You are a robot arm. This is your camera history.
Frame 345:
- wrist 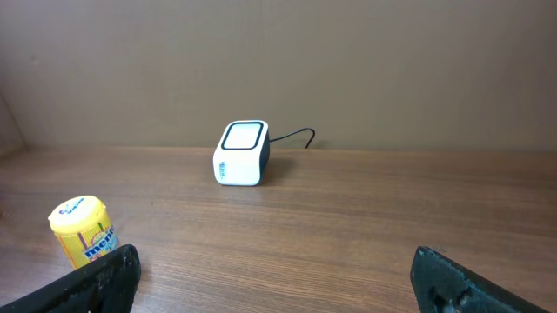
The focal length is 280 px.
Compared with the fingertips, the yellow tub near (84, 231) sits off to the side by 22 cm left.
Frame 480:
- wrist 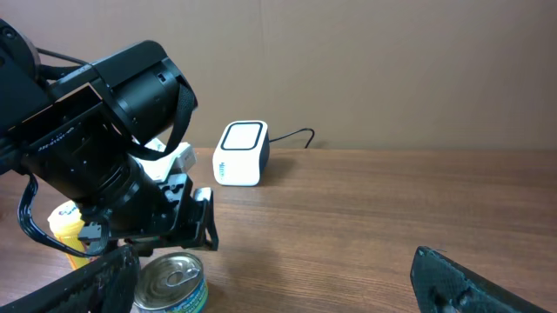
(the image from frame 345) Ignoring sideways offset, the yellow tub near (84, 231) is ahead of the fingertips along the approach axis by 18 cm.
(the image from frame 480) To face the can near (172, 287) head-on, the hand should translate 11 cm left and 17 cm down.
